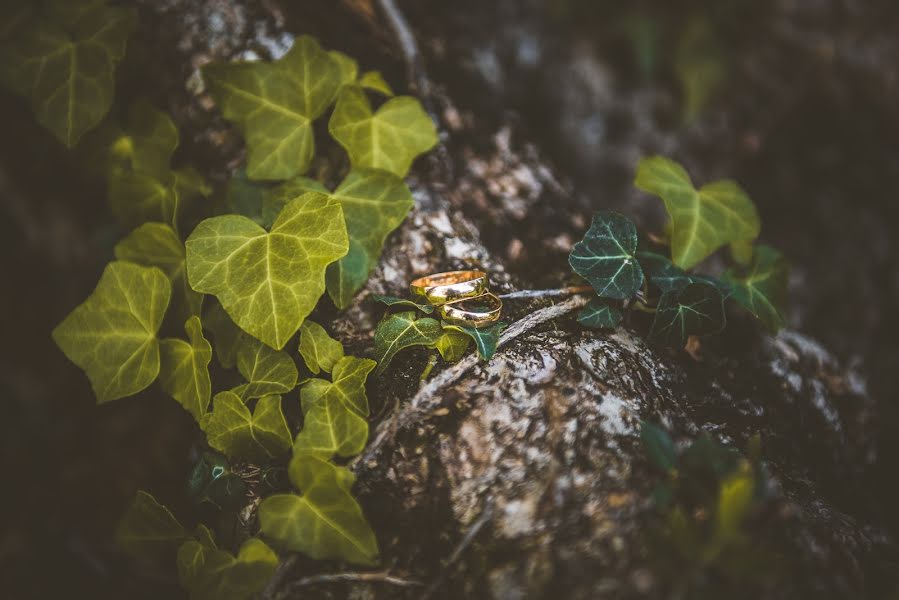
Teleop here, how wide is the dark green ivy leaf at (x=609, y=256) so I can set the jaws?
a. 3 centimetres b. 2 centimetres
b. 2 centimetres
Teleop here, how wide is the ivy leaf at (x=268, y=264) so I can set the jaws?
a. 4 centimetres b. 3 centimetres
a. 4 centimetres
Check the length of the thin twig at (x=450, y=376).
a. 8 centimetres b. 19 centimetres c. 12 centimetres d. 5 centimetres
a. 8 centimetres
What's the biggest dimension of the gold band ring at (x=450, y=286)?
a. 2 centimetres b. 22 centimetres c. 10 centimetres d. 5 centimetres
a. 2 centimetres
